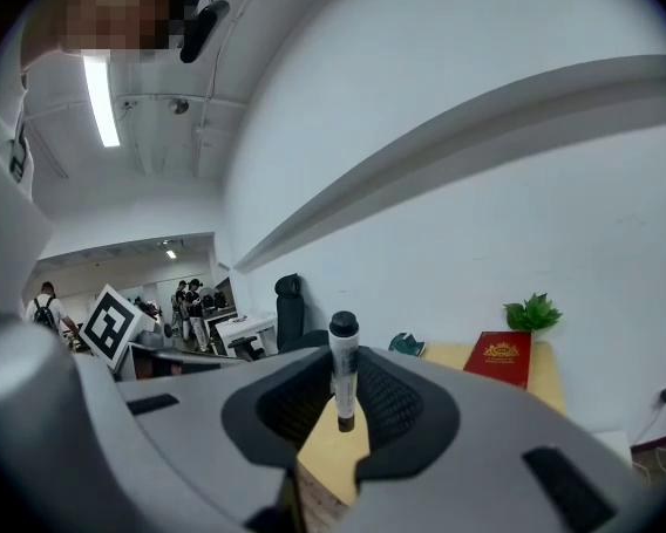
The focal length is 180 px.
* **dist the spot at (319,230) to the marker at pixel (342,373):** 102.2 centimeters
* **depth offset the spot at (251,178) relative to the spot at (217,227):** -114.8 centimeters
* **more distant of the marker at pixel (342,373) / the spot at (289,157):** The spot at (289,157)
